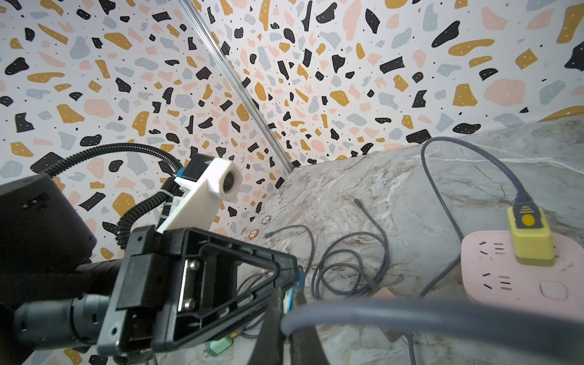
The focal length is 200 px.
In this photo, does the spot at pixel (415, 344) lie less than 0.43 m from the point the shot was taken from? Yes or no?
yes
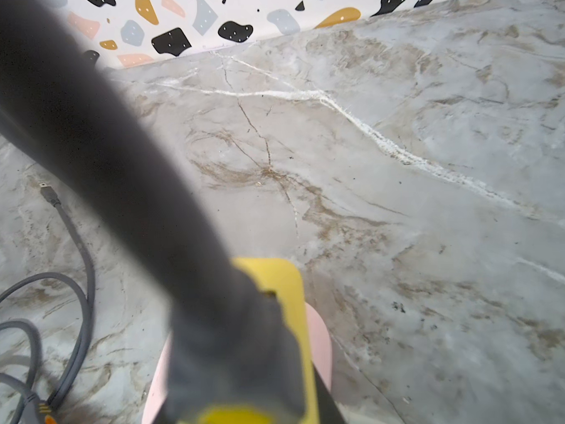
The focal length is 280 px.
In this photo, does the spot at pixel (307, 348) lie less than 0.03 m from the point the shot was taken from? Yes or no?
no
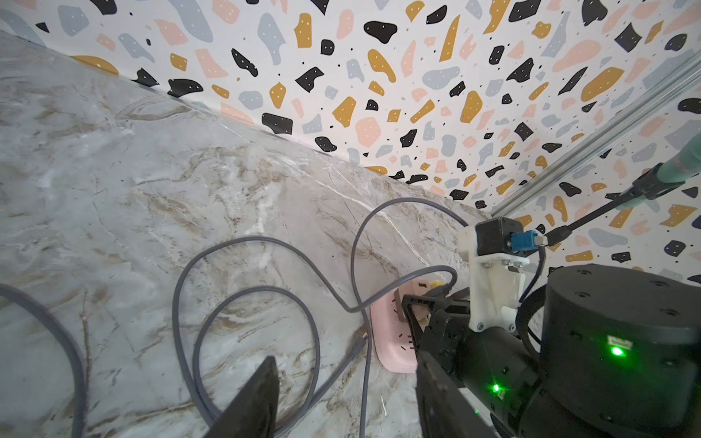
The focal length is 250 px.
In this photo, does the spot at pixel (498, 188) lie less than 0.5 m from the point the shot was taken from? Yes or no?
no
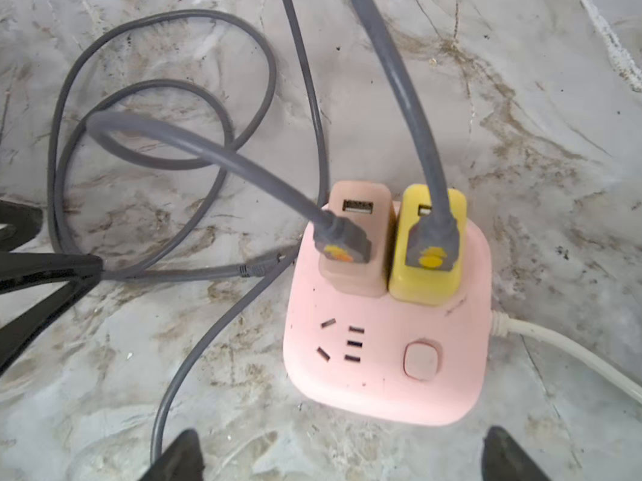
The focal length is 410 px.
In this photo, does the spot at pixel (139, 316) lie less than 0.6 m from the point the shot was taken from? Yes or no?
yes
